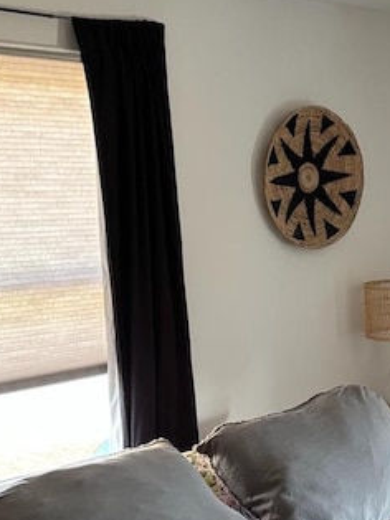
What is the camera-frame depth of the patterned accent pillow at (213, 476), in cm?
343.4
